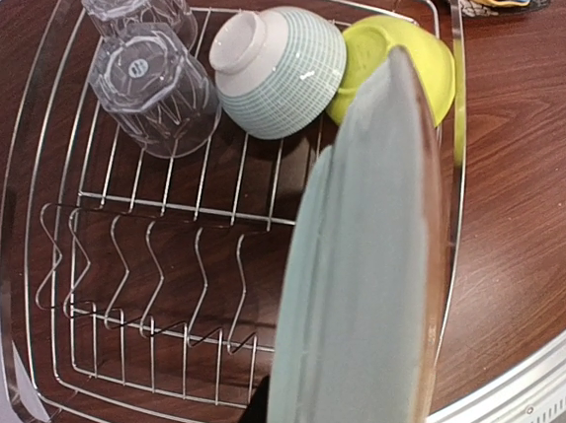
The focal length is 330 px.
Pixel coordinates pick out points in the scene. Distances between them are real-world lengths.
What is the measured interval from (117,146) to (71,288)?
0.151 meters

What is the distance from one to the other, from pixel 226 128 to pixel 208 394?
0.254 metres

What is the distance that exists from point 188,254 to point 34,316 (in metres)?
0.205

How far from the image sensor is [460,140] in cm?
18.6

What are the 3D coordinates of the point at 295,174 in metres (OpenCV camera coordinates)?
(0.011, -0.033, 0.292)

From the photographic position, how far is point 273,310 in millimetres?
288

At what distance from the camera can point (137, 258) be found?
28.9 cm

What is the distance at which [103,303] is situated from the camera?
11.30 inches

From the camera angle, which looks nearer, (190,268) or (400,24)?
(400,24)

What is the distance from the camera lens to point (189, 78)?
0.198 meters

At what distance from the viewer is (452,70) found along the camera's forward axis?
0.199 m

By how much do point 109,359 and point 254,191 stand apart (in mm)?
226

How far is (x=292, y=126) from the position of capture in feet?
0.759

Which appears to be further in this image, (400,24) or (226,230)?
(226,230)

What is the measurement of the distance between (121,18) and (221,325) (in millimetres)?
265

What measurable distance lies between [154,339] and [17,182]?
23.4 cm

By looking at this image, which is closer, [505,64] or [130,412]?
[130,412]

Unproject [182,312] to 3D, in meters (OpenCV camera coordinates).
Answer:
(-0.093, 0.092, 0.287)

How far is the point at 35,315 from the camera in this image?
0.935 feet

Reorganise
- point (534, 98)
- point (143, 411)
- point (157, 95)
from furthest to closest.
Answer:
point (534, 98) > point (143, 411) > point (157, 95)

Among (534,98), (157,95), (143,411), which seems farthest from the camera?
(534,98)

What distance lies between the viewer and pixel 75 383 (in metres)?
0.282

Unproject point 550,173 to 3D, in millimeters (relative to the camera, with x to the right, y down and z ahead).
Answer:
(309, -47, 297)
